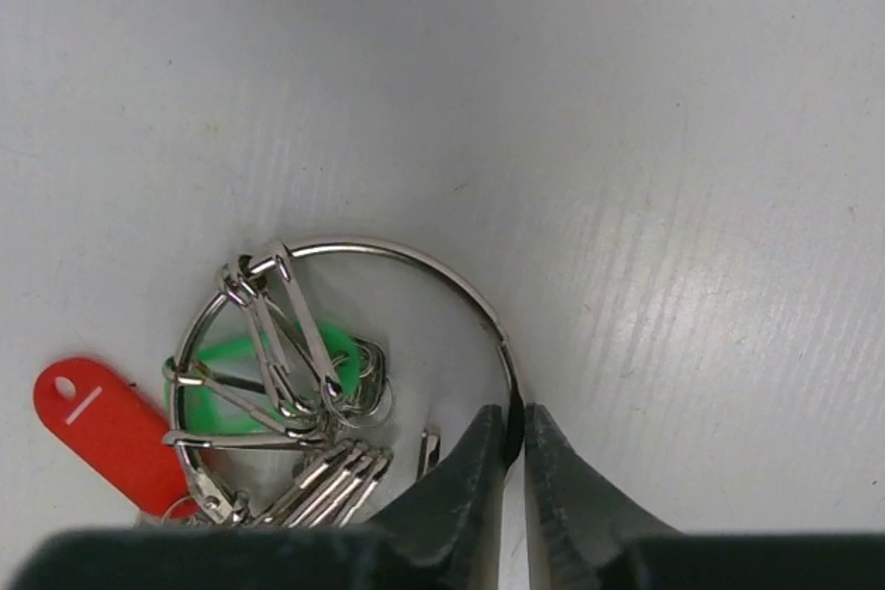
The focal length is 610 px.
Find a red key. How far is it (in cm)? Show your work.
Position in the image: (92, 409)
Edges: (46, 369), (187, 492)
Size in the image = √((187 - 46)² + (492 - 369)²) = 187 px
Real size ≈ 4.4 cm
Distance = focal length · real size / size in the image = 610 · 4.4 / 187 = 14.4 cm
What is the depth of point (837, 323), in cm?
14.9
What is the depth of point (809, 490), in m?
0.162
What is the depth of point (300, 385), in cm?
14.3
